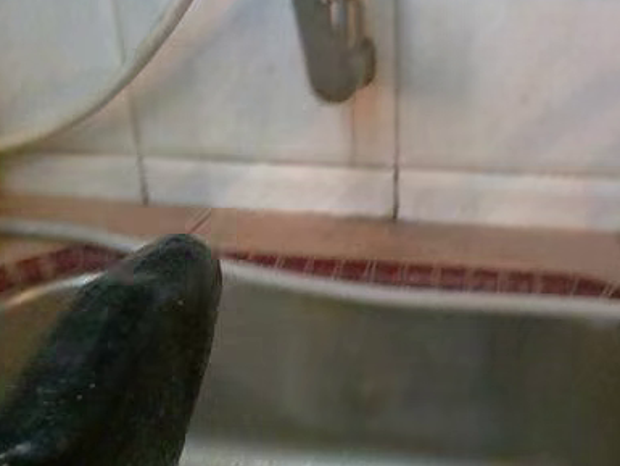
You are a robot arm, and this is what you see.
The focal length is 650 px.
Prompt: Which has more distance from the camera: the spot at (408, 258) or the spot at (250, 157)? Reply in plain English.
Response: That's the spot at (250, 157).

Prompt: Assess if the spot at (182, 128) is at a larger distance from the camera than the spot at (511, 400). Answer yes or no.
Response: Yes

Prompt: How far away does the spot at (210, 79) sit from the point where this was shot? Reply in plain English.
Response: The depth is 0.441 meters.

Prompt: Work out which of the spot at (113, 449) and the spot at (337, 241) is closer to the camera. Reply in plain English.
Response: Should be the spot at (113, 449).

Prompt: dist the spot at (210, 79) to the spot at (250, 157)? Reply in plain English.
Response: Just about 0.059 meters.

